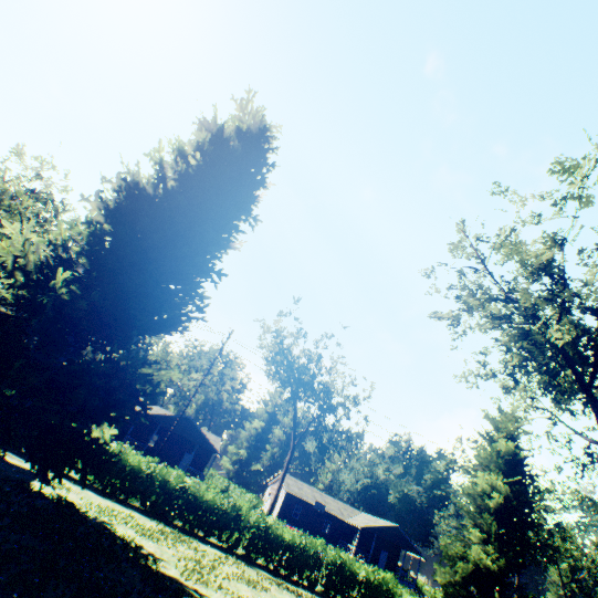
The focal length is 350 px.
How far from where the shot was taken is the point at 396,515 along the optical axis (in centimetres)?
6820

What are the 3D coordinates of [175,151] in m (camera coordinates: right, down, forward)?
(-6.24, -7.56, 17.96)

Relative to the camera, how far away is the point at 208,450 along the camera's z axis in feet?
160

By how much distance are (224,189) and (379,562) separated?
5920 centimetres

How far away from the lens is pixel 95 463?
12831mm

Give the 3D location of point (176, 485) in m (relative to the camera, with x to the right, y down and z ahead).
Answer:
(-6.56, 9.99, 20.30)

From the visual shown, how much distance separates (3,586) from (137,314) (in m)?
7.75

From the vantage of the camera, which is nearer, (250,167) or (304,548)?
(250,167)

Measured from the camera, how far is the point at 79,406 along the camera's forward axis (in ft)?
42.8

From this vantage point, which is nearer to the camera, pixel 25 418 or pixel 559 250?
pixel 25 418

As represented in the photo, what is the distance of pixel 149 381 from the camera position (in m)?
15.9

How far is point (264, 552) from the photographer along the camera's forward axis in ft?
67.9

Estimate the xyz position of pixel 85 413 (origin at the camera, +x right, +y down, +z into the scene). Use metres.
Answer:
(-7.33, 3.89, 13.00)

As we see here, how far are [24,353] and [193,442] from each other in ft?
121

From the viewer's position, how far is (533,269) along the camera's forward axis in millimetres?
16987

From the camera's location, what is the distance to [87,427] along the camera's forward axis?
617 inches

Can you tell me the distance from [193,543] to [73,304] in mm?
12815

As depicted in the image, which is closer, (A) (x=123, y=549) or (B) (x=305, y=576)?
(A) (x=123, y=549)

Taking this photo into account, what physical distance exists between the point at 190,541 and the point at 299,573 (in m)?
7.08

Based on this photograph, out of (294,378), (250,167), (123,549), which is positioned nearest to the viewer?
(123,549)

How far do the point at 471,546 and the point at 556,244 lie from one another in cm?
2057

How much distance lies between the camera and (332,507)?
180 ft

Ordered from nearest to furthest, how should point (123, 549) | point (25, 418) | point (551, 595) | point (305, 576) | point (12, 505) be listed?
point (12, 505) → point (123, 549) → point (25, 418) → point (305, 576) → point (551, 595)
